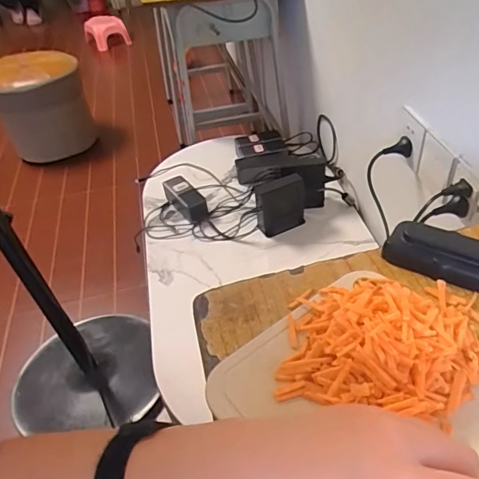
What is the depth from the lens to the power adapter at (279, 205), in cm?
84.9
